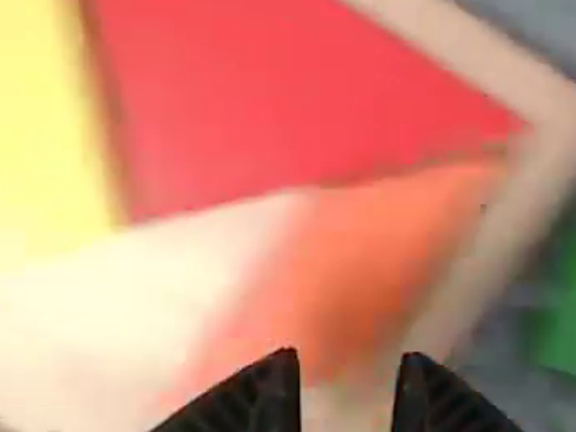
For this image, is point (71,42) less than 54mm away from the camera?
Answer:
Nope
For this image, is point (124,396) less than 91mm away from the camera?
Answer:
Nope
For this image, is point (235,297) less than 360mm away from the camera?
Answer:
Yep
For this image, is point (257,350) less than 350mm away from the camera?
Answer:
Yep
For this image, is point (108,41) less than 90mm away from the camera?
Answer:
Nope
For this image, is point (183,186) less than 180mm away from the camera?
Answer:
Yep
